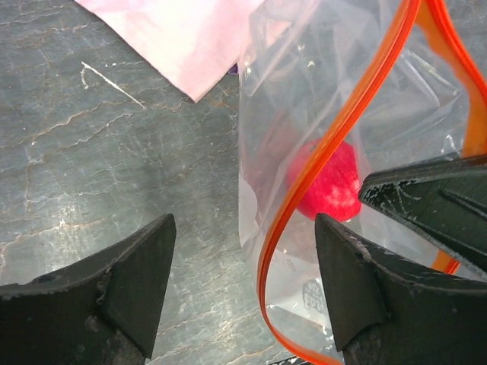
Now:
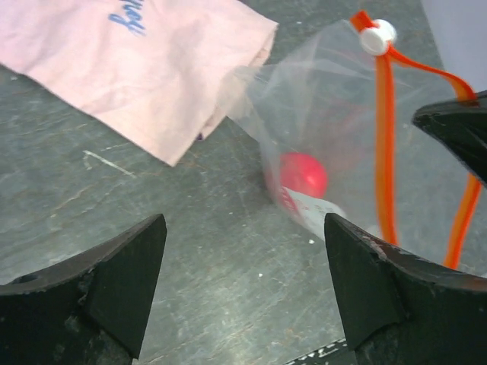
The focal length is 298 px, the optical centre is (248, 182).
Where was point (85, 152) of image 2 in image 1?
[83, 64]
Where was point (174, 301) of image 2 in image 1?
[179, 270]
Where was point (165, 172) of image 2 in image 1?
[185, 108]
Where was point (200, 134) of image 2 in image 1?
[236, 65]
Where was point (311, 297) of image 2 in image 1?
hidden
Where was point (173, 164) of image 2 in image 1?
[196, 99]
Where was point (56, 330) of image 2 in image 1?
on the gripper
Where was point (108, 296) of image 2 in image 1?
on the gripper
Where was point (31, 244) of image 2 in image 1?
[1, 176]
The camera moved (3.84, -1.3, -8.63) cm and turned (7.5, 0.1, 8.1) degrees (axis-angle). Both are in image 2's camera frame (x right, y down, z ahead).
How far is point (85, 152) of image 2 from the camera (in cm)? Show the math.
In image 1: (83, 64)
Lens distortion: small
Corrected for the turn = (83, 64) rotated by (-7.5, -0.1, -8.1) degrees = (77, 130)
Disparity in y = 130 - 152 = -22 px
Pixels from centre = 130 - 182 = -52 px
Depth = (focal length · move down - pixels from centre · move ahead) / disparity = (298 · (-1.3) - (-52) · (-8.63)) / (-22) = (-387.4 - 448.76) / (-22) = -836.16 / (-22) = 38.0 cm
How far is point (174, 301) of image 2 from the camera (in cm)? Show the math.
In image 1: (179, 270)
Lens distortion: small
Corrected for the turn = (179, 270) rotated by (-7.5, -0.1, -8.1) degrees = (191, 324)
Disparity in y = 324 - 301 = 23 px
Pixels from centre = 324 - 182 = 142 px
Depth = (focal length · move down - pixels from centre · move ahead) / disparity = (298 · (-1.3) - 142 · (-8.63)) / 23 = (-387.4 - (-1225.46)) / 23 = 838.06 / 23 = 36.4 cm
